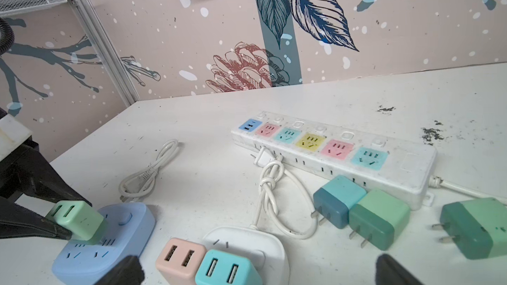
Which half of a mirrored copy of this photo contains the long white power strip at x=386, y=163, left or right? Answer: Left.
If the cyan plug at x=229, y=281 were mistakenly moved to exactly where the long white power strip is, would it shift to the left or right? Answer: Right.
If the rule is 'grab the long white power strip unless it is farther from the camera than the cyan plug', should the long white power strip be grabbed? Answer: No.
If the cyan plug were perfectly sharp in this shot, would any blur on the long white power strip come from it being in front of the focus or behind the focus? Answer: Behind the focus.
